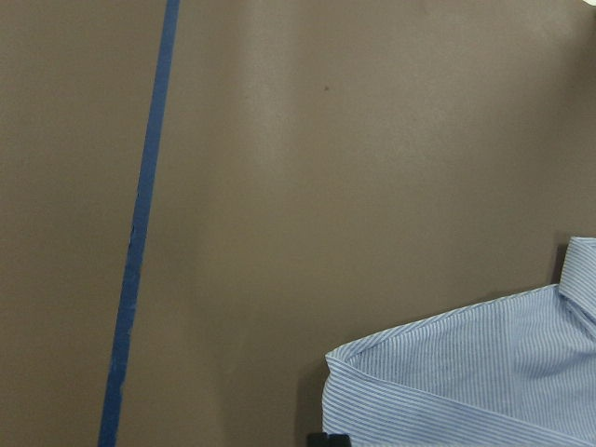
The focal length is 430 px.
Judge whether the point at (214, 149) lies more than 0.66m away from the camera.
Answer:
no
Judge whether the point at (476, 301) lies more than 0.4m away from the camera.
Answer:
no
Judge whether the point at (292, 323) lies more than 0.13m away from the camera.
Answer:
yes
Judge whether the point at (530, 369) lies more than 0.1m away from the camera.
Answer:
yes
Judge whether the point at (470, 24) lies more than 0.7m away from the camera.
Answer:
no
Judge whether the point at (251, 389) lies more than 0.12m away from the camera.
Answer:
yes
